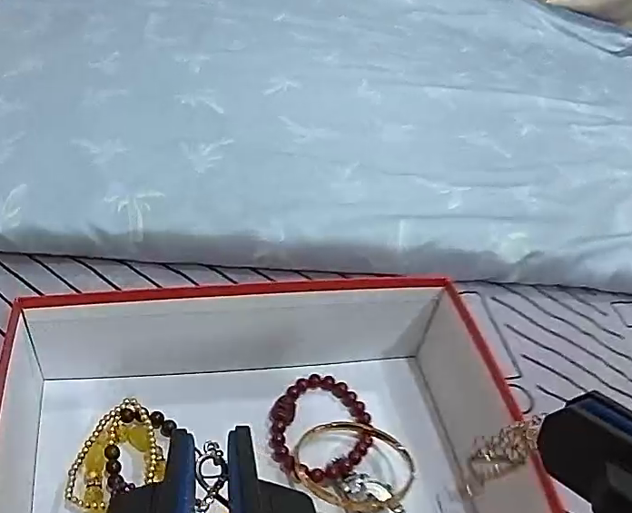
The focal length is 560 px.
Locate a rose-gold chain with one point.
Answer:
(505,448)

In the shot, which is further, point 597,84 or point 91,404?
point 597,84

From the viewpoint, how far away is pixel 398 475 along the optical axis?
0.898 ft

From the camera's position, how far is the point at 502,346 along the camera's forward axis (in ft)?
1.173

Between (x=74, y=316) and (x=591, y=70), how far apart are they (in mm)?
931

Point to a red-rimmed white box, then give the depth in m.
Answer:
[237,291], 0.271 m

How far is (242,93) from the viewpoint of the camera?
50.1cm

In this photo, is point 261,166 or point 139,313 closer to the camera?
point 139,313

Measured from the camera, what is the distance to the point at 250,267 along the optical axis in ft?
1.210

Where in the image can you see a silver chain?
(210, 482)

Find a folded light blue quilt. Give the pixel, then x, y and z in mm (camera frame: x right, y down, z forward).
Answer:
[301, 119], at (-11, -119, 478)

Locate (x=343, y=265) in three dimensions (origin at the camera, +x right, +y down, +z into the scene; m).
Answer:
(0.018, 0.006, 0.365)

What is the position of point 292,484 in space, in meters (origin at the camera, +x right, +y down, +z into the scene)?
(-0.009, 0.111, 0.259)

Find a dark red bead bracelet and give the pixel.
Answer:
(314, 400)

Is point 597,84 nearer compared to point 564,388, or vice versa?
point 564,388

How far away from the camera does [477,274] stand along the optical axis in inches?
15.43

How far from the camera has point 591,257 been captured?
1.329 feet

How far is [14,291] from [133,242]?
8.5cm

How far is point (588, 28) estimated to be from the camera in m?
1.012

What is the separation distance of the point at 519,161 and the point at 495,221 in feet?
0.426

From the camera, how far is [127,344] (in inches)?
10.80

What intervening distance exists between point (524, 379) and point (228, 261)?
8.14 inches
